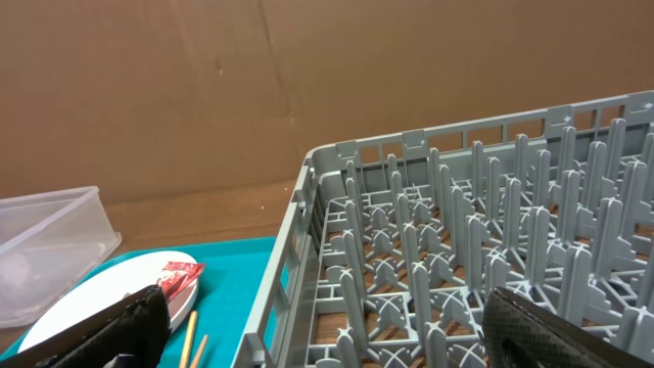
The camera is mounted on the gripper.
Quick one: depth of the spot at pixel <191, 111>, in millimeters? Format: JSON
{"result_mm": 616}

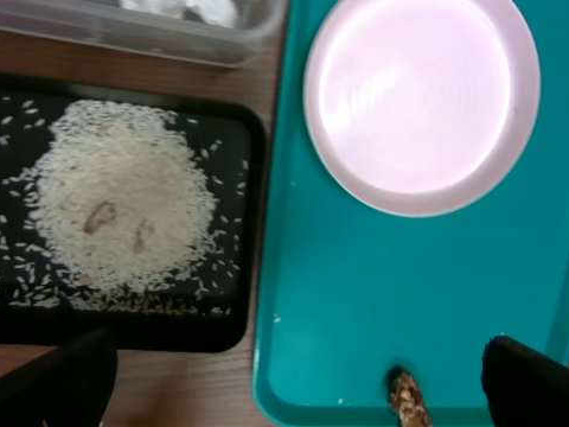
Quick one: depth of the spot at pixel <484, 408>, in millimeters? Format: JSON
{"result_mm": 376}

